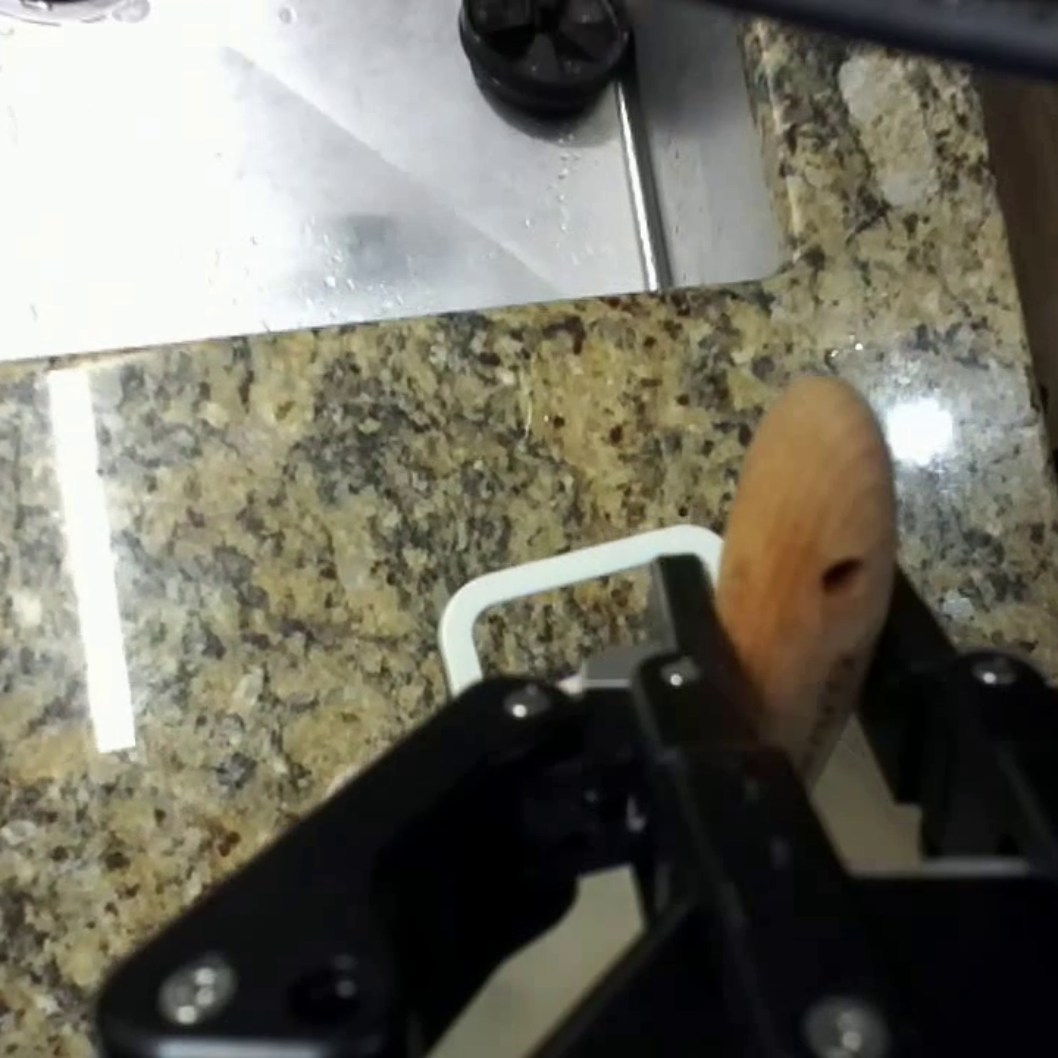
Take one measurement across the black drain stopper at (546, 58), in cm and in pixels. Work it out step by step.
Real size: about 7.9 cm
Edges: (469, 58), (626, 58)
Size in the image = 626 - 469 = 157 px
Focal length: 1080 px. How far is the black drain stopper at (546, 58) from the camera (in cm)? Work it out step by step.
Depth = focal length * real size / size in the image = 1080 * 7.9 / 157 = 54.3 cm
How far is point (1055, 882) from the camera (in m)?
0.087
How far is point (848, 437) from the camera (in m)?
0.138
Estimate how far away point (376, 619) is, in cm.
36.2
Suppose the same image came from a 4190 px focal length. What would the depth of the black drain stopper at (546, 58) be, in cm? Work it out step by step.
Depth = focal length * real size / size in the image = 4190 * 7.9 / 157 = 210.8 cm
